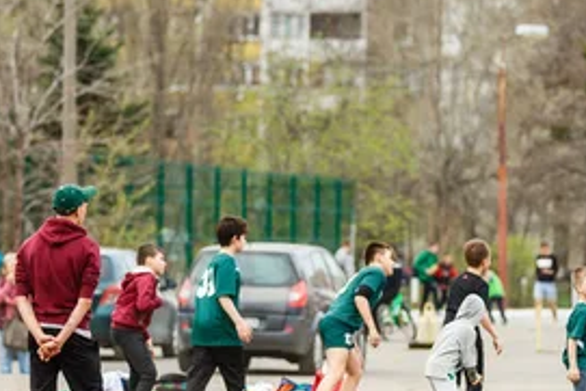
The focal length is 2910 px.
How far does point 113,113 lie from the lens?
2884 inches

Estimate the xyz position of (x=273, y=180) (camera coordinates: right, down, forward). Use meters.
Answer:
(-0.44, -0.34, 66.01)

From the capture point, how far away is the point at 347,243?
7360 centimetres

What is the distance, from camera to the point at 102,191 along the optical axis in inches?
2315

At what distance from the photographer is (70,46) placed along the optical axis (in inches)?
1707

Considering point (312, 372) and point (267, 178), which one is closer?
point (312, 372)

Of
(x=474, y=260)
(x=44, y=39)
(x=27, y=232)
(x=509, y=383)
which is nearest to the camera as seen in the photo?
(x=474, y=260)

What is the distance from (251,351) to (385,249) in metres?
9.63

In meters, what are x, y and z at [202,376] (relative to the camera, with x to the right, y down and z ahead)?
(-0.69, 1.38, 22.15)

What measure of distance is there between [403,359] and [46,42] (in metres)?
32.5

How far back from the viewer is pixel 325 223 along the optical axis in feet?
235

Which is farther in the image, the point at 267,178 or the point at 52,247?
the point at 267,178

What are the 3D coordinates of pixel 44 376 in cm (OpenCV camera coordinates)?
(-144, 105, 1692)

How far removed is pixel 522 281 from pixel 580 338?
56.8 metres

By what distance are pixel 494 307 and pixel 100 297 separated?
28.6m

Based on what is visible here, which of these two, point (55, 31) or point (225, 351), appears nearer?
point (225, 351)

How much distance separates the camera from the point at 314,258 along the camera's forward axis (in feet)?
114

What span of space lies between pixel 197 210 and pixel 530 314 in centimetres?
1340

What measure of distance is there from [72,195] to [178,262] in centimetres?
4233

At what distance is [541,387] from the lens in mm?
32061

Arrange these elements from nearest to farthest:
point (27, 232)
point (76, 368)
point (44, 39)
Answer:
1. point (76, 368)
2. point (27, 232)
3. point (44, 39)

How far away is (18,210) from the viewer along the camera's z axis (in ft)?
177

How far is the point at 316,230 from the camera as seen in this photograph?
70621 mm
